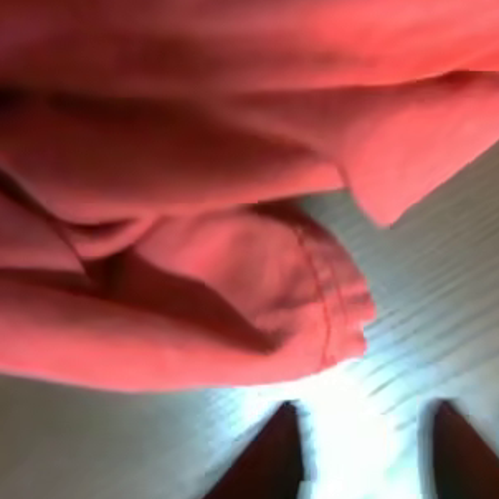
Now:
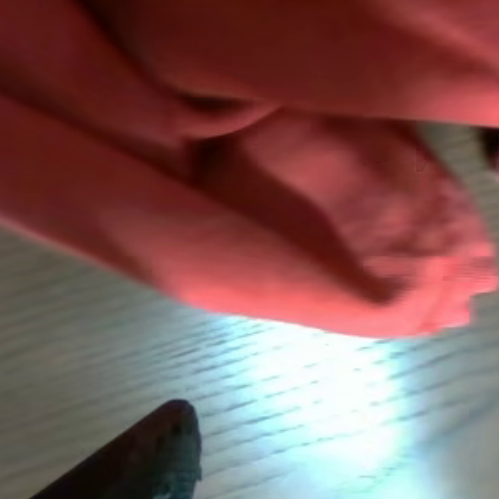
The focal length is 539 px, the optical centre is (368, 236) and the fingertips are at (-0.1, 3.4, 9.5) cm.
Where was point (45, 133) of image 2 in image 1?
out of view
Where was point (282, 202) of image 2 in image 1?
[178, 290]
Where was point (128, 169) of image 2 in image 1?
[41, 296]
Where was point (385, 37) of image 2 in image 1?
[226, 144]
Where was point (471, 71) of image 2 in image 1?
[300, 152]
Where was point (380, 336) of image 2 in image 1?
[285, 379]
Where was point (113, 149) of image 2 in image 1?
[28, 283]
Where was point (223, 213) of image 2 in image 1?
[123, 312]
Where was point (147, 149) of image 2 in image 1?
[57, 276]
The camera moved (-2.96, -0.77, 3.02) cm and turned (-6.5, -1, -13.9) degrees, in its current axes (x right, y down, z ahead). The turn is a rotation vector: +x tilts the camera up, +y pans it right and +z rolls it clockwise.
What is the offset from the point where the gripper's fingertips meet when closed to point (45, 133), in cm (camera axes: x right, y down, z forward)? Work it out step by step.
In image 1: out of view, so can't triangulate
Depth by eye ≈ 9.9 cm
Right of the camera = (x - centre x) · depth / focal length = (45 - 368) · 9.9 / 539 = -5.9 cm
Down from the camera = (y - centre y) · depth / focal length = (133 - 236) · 9.9 / 539 = -1.9 cm
Offset = (right, down, depth) - fingertips = (-5.9, -1.9, 9.9) - (-0.1, 3.4, 9.5) = (-5.8, -5.3, 0.4) cm
If I closed now, would that point be between the fingertips? no
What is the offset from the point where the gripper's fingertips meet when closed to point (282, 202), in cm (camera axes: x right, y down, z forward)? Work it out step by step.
In image 1: (178, 290)
Lens distortion: small
With the camera's turn undone = (178, 290) rotated by (6.5, 1, 13.9) degrees = (188, 183)
Shift in x = 188 - 282 = -94 px
Pixels from centre = 188 - 368 = -180 px
Depth = (focal length · move right - pixels from centre · move ahead) / shift = (539 · (-2.96) - (-180) · 3.02) / (-94) = (-1595.44 - (-543.6)) / (-94) = -1051.84 / (-94) = 11.2 cm
Right of the camera = (x - centre x) · depth / focal length = (282 - 368) · 11.2 / 539 = -1.8 cm
Down from the camera = (y - centre y) · depth / focal length = (202 - 236) · 11.2 / 539 = -0.7 cm
Offset = (right, down, depth) - fingertips = (-1.8, -0.7, 11.2) - (-0.1, 3.4, 9.5) = (-1.7, -4.1, 1.7) cm
If I closed now, would that point be between the fingertips? no
